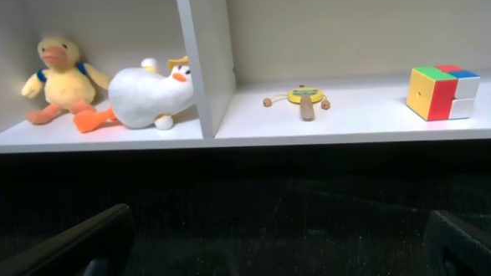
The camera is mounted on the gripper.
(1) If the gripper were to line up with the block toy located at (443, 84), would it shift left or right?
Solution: Hmm, right.
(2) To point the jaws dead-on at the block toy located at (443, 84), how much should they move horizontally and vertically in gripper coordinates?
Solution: Aligning the claw with the block toy located at (443, 84) in the gripper frame takes 19.2 cm right and 2.6 cm down.
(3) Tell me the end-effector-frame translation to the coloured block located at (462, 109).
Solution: The gripper should go 22.4 cm right, 5.7 cm down and 21.8 cm forward.
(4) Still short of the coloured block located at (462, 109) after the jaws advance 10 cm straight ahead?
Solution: yep
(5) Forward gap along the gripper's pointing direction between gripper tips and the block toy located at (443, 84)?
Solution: Something like 21.5 cm.
